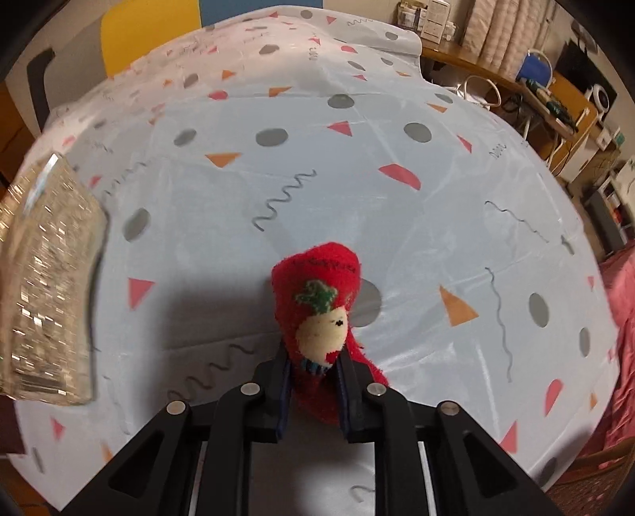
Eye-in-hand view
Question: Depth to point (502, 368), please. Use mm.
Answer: 125 millimetres

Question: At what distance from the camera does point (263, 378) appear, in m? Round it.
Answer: 0.09 metres

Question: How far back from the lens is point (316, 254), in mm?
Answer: 101 millimetres

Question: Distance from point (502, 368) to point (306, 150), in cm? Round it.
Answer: 24 centimetres

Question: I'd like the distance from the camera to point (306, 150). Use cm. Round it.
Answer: 20 centimetres

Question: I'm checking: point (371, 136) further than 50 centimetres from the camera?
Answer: no

